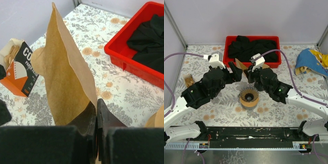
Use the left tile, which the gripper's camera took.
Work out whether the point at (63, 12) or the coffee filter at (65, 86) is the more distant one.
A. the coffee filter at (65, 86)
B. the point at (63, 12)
B. the point at (63, 12)
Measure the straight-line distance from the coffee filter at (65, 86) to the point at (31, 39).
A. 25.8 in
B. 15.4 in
A. 25.8 in
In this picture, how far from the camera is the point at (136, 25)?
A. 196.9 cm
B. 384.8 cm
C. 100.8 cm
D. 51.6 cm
D. 51.6 cm
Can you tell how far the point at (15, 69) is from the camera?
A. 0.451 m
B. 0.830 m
A. 0.451 m
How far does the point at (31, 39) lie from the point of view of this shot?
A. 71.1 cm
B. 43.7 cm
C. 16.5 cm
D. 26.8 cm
A. 71.1 cm
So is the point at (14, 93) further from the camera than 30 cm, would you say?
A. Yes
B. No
A. Yes
